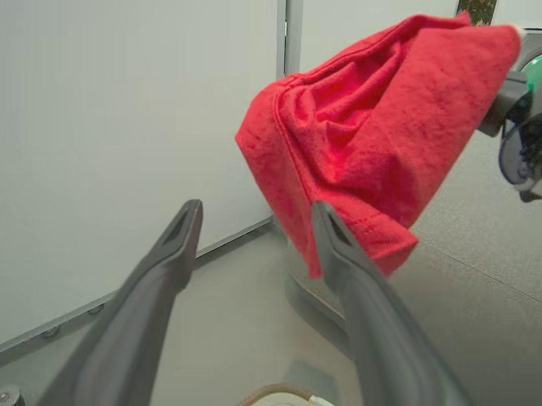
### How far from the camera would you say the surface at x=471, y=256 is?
0.397 m.

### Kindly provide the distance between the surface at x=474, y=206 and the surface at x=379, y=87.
0.392 m.

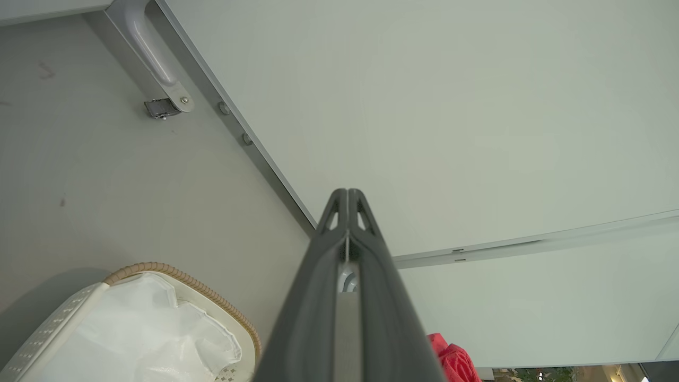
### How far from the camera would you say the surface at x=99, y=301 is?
0.284 m.

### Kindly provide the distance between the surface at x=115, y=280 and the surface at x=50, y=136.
0.237 m.

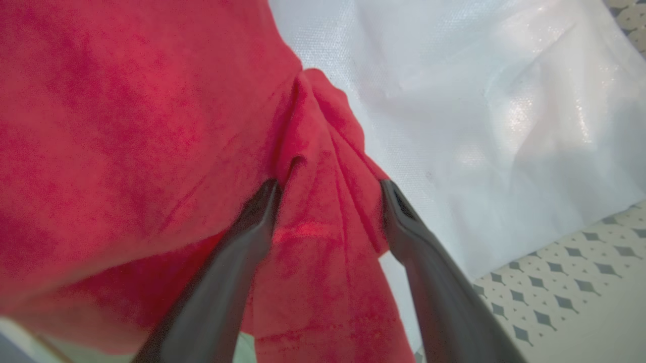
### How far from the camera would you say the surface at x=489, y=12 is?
0.130 m.

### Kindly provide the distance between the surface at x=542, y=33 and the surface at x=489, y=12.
0.031 m.

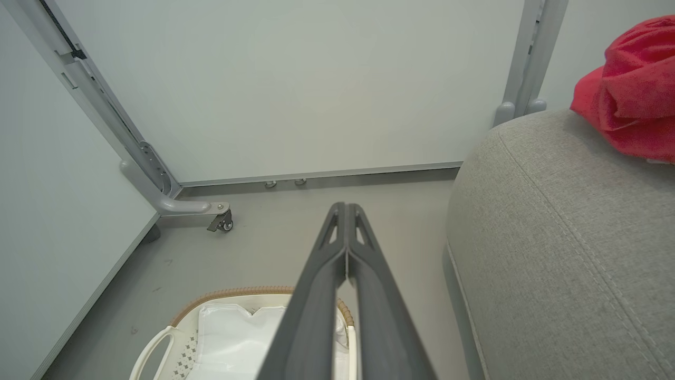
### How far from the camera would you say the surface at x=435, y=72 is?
0.556 m.

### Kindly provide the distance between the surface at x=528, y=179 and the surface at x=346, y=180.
0.584 m.

